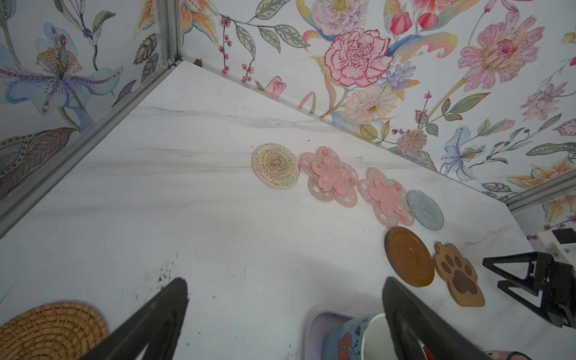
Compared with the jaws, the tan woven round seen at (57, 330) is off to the left.
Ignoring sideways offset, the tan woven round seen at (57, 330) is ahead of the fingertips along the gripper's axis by 0.055 m.
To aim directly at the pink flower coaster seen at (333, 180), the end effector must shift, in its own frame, down.
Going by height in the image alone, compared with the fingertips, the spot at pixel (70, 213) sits higher.
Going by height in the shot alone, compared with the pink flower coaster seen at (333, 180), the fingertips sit lower.
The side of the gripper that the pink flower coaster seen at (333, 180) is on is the right.
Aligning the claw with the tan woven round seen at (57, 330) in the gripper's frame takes 0.223 m to the left and 0.130 m down.
